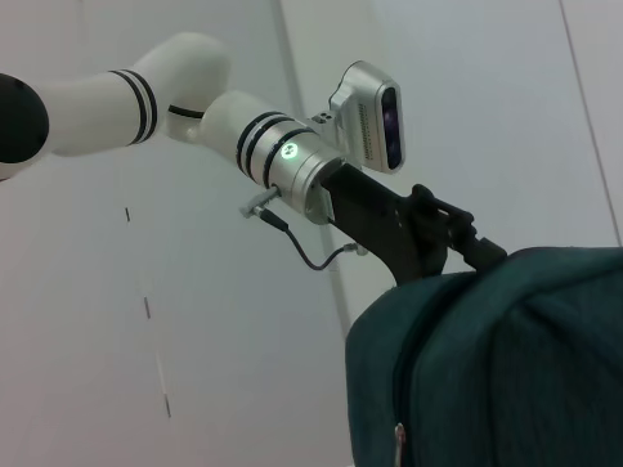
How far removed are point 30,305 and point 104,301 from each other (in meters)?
0.125

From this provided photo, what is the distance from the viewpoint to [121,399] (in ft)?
4.617

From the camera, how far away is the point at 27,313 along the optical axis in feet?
4.549

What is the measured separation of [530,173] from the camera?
0.840 meters

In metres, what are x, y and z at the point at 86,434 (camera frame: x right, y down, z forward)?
(-0.393, 0.351, 1.396)

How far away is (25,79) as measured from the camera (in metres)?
1.393

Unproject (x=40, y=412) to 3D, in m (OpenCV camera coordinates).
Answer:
(-0.470, 0.310, 1.385)

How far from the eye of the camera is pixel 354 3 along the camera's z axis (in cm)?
115.5

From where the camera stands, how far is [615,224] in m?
0.742

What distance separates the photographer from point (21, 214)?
1.387 metres

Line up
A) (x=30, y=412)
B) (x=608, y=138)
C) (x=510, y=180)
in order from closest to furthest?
(x=608, y=138), (x=510, y=180), (x=30, y=412)

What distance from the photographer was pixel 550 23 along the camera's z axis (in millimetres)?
764

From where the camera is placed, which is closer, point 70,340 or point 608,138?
point 608,138

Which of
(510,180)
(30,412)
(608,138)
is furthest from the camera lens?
(30,412)

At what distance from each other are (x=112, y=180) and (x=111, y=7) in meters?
0.316

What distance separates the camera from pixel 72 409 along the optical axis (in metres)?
1.394

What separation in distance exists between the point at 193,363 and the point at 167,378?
2.05 inches

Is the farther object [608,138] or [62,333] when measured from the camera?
[62,333]

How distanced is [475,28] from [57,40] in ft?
2.741

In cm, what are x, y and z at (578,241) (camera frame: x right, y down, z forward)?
(27.2, 0.8, 79.2)

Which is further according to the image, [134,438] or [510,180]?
[134,438]

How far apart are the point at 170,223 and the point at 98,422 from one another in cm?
37.2

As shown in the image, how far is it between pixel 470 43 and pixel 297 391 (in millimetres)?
786
